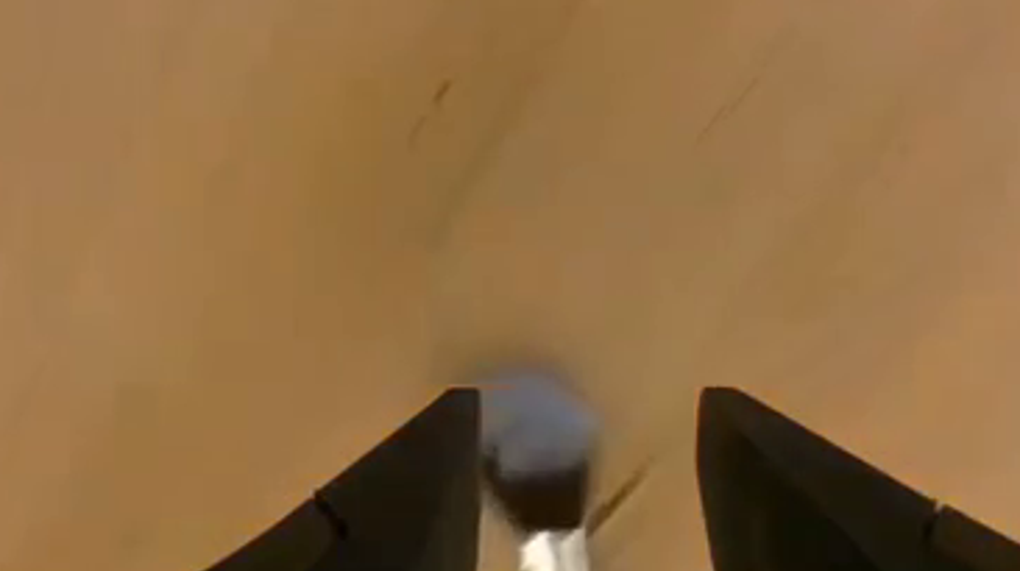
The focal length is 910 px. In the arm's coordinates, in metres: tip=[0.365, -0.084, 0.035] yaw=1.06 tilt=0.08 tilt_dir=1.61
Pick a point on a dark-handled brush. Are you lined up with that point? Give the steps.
Dark-handled brush: pixel (539, 472)
Where the gripper would land: (522, 302)
Offset right in the picture ≈ 0.003 m
Offset up in the picture ≈ -0.034 m
Picture right, in the arm's axes = (cos(yaw), sin(yaw)) = (cos(1.06), sin(1.06)) = (0.489, 0.872)
Picture up, in the arm's axes = (-sin(yaw), cos(yaw)) = (-0.872, 0.489)
Move = offset right × picture right + offset up × picture up = 0.003 × (0.489, 0.872) + (-0.034) × (-0.872, 0.489) = (0.031, -0.014) m
Goal = tip + move = (0.365, -0.084) + (0.031, -0.014) = (0.396, -0.098) m
Distance to move = √(0.031² + (-0.014)²) = 0.034 m
Lined up (within 0.02 m)? 0.034 ≥ 0.02, so no
